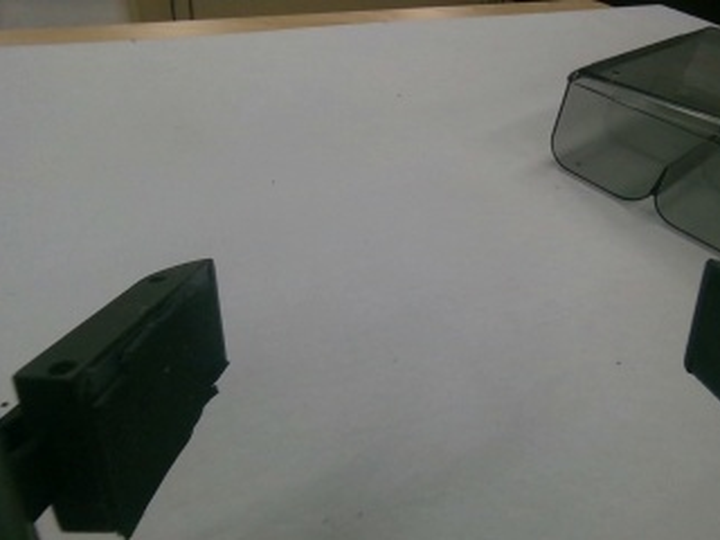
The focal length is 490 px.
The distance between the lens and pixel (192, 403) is 8.4 centimetres.
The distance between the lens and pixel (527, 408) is 14.8 centimetres.
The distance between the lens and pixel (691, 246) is 21.4 centimetres.
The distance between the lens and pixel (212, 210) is 21.4 centimetres.
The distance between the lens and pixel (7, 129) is 25.1 centimetres.
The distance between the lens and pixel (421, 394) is 15.0 centimetres.
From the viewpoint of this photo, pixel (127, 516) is 6.8 centimetres away.
